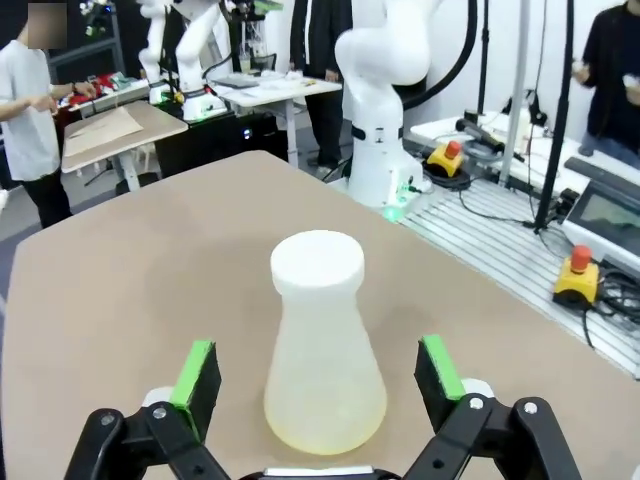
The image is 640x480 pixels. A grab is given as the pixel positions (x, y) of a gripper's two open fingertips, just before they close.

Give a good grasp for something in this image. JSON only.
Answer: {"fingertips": [[257, 316], [382, 308]]}

